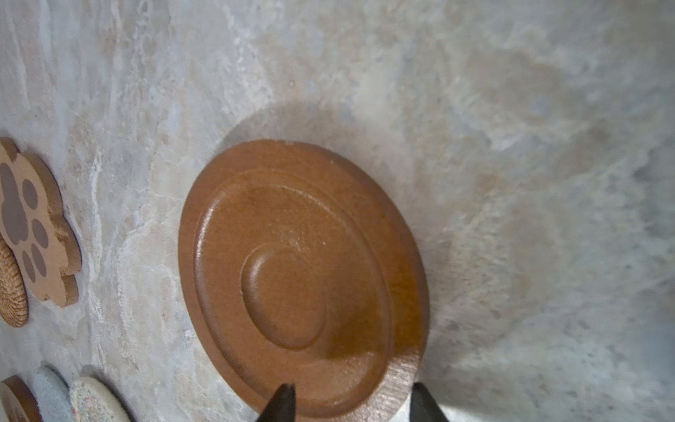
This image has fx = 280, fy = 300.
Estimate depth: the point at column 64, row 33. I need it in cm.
16.2cm

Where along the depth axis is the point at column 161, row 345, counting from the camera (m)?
0.167m

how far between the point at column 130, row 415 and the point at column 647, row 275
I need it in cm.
30.6cm

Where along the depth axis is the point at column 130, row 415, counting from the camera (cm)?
20.7cm

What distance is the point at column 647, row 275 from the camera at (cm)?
6.2cm

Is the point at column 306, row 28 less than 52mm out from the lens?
no

